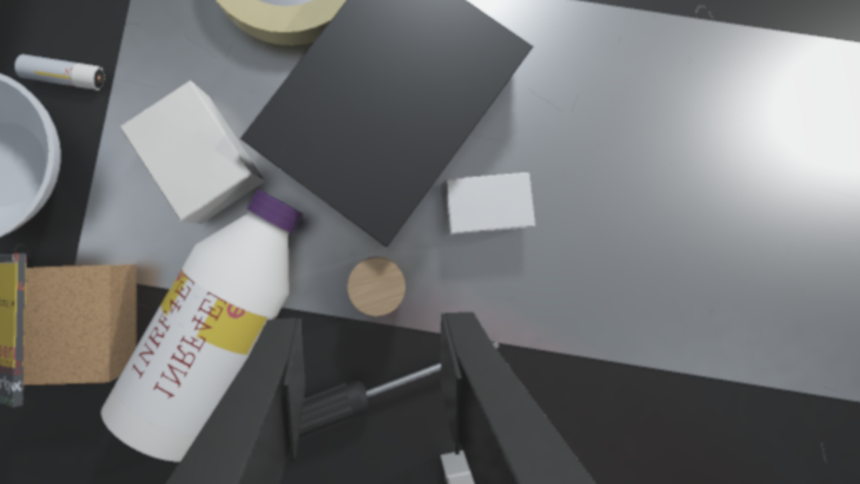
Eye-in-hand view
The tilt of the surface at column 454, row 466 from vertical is 0 deg.
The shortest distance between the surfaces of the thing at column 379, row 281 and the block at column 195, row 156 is 7.9 centimetres.
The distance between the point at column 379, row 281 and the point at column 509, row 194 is 9.1 centimetres.
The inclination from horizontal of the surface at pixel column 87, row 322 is 0 deg.
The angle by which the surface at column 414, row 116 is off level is 0 deg.
